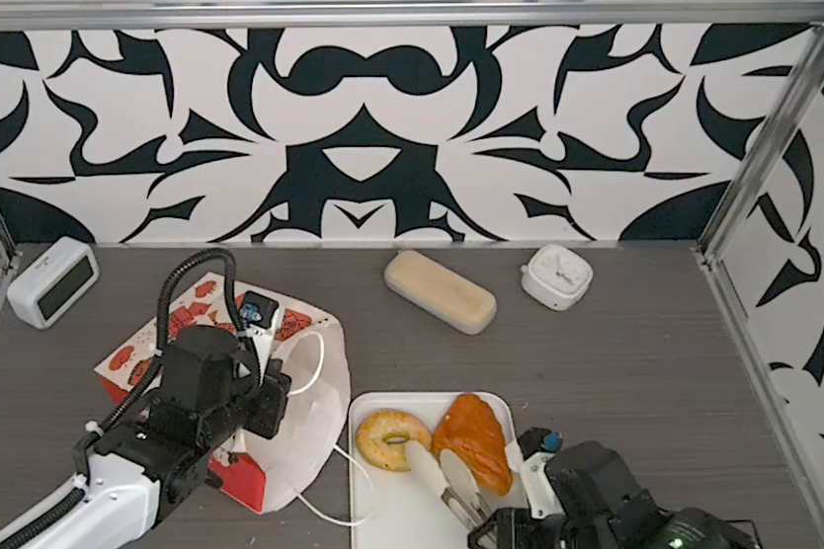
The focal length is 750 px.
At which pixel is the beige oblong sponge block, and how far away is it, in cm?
(440, 291), 112.7 cm
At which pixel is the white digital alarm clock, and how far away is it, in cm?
(64, 275), 110.0 cm
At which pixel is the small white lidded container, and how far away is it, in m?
(553, 274), 1.153 m
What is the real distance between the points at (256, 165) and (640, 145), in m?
0.587
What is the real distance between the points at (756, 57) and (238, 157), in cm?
73.7
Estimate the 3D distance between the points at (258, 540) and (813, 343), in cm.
79.6
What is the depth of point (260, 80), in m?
1.053
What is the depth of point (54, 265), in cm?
109.7
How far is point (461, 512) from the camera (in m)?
0.829
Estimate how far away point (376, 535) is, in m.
0.905
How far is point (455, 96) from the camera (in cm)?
107.2
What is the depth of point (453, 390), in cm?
103.7
